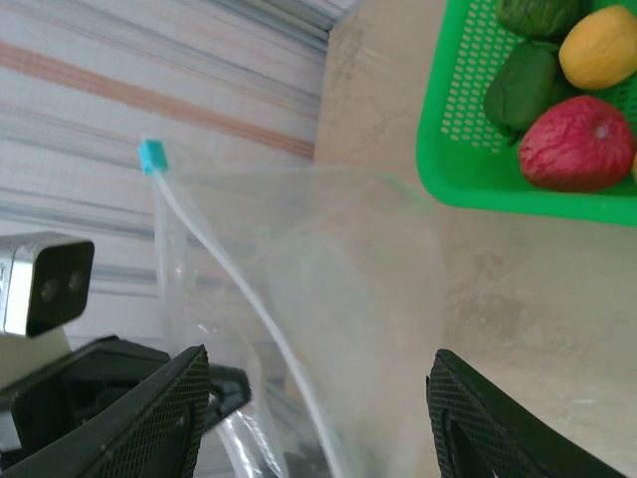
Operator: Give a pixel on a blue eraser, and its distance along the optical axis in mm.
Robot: not visible
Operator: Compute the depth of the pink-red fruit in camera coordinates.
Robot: approximately 272 mm
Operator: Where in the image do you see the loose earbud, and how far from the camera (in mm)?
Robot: no loose earbud visible
